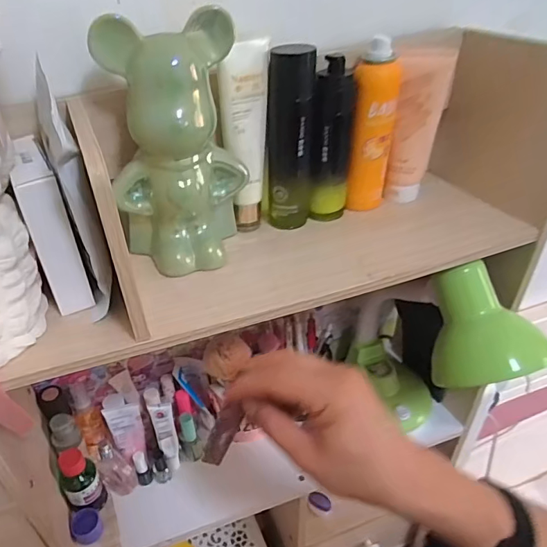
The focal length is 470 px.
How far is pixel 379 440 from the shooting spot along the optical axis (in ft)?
1.030

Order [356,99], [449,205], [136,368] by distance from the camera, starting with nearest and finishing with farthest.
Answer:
[356,99] < [449,205] < [136,368]

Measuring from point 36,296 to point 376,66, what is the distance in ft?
1.182

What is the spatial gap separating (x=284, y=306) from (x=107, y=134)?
0.715ft

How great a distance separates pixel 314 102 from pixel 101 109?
0.190 meters

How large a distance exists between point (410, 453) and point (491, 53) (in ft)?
1.217

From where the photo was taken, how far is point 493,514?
31.9 cm

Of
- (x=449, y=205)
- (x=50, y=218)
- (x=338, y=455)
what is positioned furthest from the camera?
(x=449, y=205)

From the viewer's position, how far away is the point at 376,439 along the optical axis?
1.027ft

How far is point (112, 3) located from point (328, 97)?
20.1cm

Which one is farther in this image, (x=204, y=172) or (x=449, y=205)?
(x=449, y=205)

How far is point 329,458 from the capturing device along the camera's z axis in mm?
306

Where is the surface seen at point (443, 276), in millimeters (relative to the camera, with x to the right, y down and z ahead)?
(164, 5, 495)

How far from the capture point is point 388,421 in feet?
1.087

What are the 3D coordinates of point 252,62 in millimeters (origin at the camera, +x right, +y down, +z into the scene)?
(-22, -181, 421)

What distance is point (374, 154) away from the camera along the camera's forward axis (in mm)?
491

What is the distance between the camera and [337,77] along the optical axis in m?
0.446

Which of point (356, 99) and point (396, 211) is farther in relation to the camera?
point (396, 211)

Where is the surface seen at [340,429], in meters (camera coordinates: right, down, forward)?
(0.042, 0.103, 0.306)

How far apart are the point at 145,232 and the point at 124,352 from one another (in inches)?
5.42

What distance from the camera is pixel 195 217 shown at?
43.8cm

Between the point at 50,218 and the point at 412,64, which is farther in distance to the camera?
the point at 412,64

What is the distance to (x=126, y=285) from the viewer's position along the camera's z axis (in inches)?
12.87
